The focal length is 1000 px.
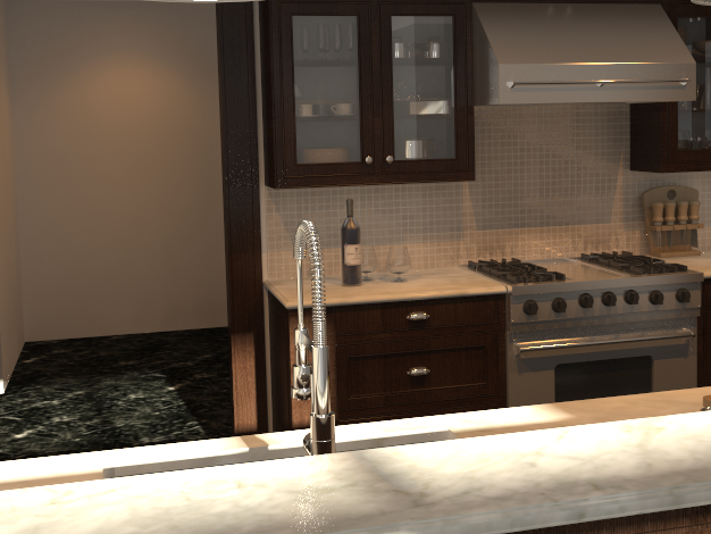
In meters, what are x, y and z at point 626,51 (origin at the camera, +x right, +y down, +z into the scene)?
(1.18, -0.94, 4.29)

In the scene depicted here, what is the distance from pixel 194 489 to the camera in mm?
1467

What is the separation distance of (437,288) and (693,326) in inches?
47.0

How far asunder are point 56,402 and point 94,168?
91.3 inches

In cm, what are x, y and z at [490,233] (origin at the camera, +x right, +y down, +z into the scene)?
(65, -16, 483)

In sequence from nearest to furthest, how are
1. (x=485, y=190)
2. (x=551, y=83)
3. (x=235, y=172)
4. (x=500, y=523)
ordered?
(x=500, y=523) < (x=551, y=83) < (x=235, y=172) < (x=485, y=190)

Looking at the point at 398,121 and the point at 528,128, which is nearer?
the point at 398,121

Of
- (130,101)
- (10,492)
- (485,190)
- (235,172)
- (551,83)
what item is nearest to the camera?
(10,492)

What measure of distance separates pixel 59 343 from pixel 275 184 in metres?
4.07

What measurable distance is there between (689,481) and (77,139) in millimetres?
6935

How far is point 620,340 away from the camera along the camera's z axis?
432cm

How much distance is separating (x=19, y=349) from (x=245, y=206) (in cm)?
359

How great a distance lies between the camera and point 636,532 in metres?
1.41

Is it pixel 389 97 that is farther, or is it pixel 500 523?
pixel 389 97

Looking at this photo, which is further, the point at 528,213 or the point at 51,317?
the point at 51,317

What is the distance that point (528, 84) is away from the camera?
13.6ft

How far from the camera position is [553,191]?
4.88 meters

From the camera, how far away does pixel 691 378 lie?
4482 mm

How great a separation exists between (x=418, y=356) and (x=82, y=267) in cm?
438

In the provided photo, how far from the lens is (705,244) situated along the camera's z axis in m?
5.11

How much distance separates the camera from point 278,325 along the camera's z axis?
435cm

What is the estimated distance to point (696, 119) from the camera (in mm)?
4689

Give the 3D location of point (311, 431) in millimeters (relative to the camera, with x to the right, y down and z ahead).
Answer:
(-74, 280, 1744)
